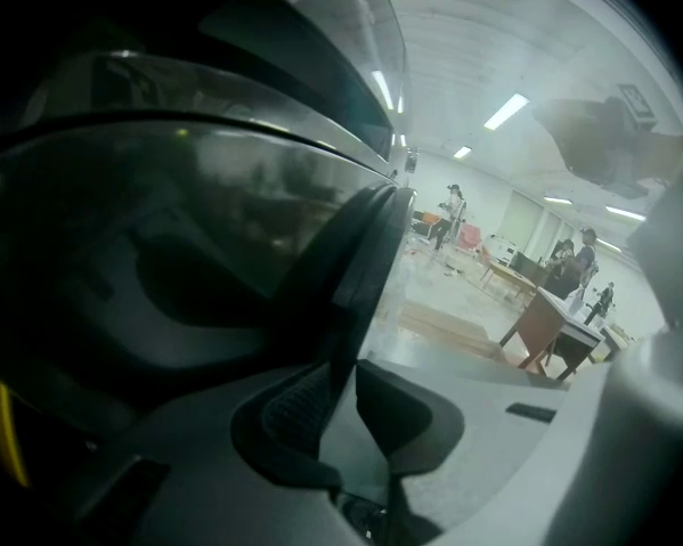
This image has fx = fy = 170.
Of pixel x=376, y=379 and pixel x=363, y=296, the more distant from the viewpoint is pixel x=363, y=296.
In camera coordinates, pixel x=363, y=413 has a depth of 0.085 metres.
The straight-line distance between pixel x=382, y=430 and pixel x=295, y=383 is 0.056 metres.
From where the picture was taken, pixel x=295, y=383 is about 0.067 metres away.
Measured from the camera, pixel x=295, y=141 is 0.051 metres away.
